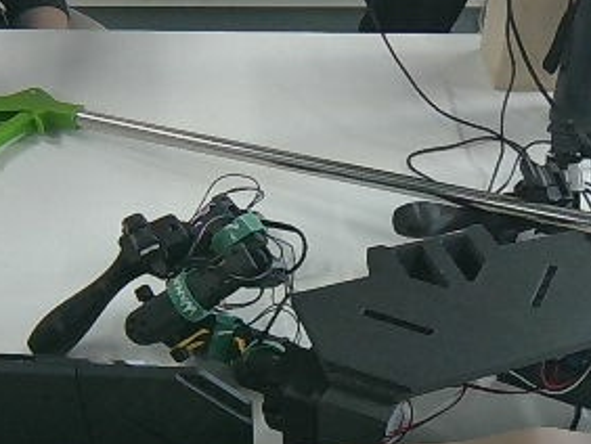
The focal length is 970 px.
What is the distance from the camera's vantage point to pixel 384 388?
63.8cm

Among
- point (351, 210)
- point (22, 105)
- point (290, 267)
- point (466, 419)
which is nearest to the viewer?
point (466, 419)

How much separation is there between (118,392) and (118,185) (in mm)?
381

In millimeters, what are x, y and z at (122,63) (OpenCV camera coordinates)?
(-187, -172, 1128)

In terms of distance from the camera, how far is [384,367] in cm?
64.5

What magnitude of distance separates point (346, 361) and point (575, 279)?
19.5 cm

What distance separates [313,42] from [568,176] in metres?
0.399

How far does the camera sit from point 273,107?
3.534 feet

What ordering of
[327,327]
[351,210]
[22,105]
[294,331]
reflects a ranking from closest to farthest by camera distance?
[327,327] < [294,331] < [351,210] < [22,105]

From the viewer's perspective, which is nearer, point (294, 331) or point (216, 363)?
point (216, 363)

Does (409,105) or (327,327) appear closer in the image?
(327,327)

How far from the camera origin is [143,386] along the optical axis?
617 mm

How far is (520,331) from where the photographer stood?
673mm

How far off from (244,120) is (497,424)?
1.504ft

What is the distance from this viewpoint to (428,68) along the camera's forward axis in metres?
1.142

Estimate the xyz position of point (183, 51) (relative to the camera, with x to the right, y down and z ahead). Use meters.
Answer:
(-0.124, -0.191, 1.150)

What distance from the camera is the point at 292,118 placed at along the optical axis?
1.062m

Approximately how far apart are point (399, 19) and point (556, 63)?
0.916 feet

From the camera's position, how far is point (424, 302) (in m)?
0.695

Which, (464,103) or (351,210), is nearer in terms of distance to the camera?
(351,210)

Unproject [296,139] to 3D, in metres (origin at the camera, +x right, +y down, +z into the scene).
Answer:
(0.002, -0.086, 1.034)

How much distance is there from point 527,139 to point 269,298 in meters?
0.386

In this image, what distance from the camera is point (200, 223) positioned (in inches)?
31.51
